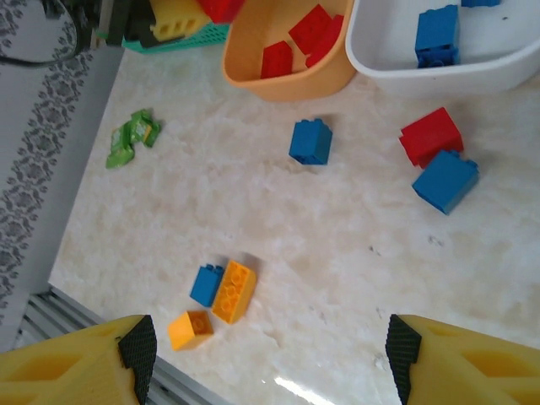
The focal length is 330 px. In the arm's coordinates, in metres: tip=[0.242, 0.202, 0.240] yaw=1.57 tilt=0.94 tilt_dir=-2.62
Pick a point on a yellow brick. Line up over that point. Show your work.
Yellow brick: pixel (190, 329)
Going straight down, the gripper lands at: (427, 321)
Error right in the picture ≈ -0.244 m
Error up in the picture ≈ -0.008 m
Picture right, in the arm's axes = (cos(yaw), sin(yaw)) = (cos(1.57), sin(1.57)) = (0.001, 1.000)
Picture up, in the arm's axes = (-sin(yaw), cos(yaw)) = (-1.000, 0.001)
Move = error right · picture right + error up · picture up = -0.244 · (0.001, 1.000) + (-0.008) · (-1.000, 0.001) = (0.008, -0.244) m
New position = tip + move = (0.242, 0.202) + (0.008, -0.244) = (0.250, -0.042) m
Distance to move = √(0.008² + (-0.244)²) = 0.244 m
Lined up before moving (within 0.02 m)? 0.244 ≥ 0.02, so no
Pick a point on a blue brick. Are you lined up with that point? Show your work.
Blue brick: pixel (449, 177)
Going straight down, the gripper lands at: (427, 321)
Error right in the picture ≈ 0.038 m
Error up in the picture ≈ 0.108 m
Picture right, in the arm's axes = (cos(yaw), sin(yaw)) = (cos(1.57), sin(1.57)) = (0.001, 1.000)
Picture up, in the arm's axes = (-sin(yaw), cos(yaw)) = (-1.000, 0.001)
Move = error right · picture right + error up · picture up = 0.038 · (0.001, 1.000) + 0.108 · (-1.000, 0.001) = (-0.108, 0.038) m
New position = tip + move = (0.242, 0.202) + (-0.108, 0.038) = (0.134, 0.240) m
Distance to move = √((-0.108)² + 0.038²) = 0.114 m
Lined up (within 0.02 m)? 0.114 ≥ 0.02, so no
